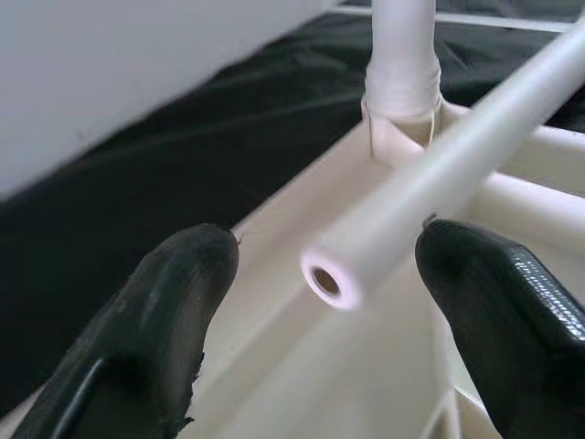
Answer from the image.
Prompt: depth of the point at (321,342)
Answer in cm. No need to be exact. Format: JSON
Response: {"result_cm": 22}

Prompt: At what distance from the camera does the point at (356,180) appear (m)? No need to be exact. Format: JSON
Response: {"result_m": 0.29}

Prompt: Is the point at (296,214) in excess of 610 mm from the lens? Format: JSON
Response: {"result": false}

